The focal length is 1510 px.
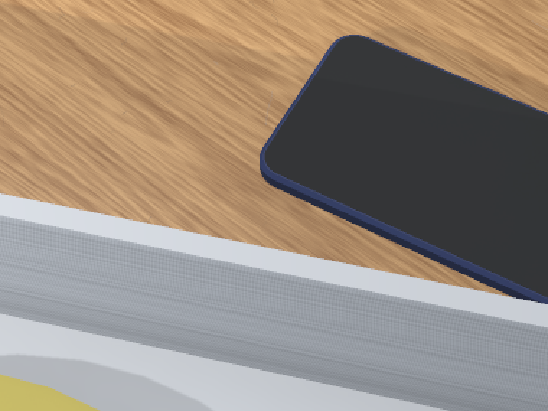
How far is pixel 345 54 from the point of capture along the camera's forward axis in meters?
0.568

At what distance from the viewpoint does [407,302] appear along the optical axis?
441 millimetres

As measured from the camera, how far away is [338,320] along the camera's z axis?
46.2cm

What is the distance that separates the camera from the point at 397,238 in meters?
0.530

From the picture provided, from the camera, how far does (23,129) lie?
565 millimetres

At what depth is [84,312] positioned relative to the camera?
0.503m

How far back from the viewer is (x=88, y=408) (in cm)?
48.6

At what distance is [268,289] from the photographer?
0.456 m
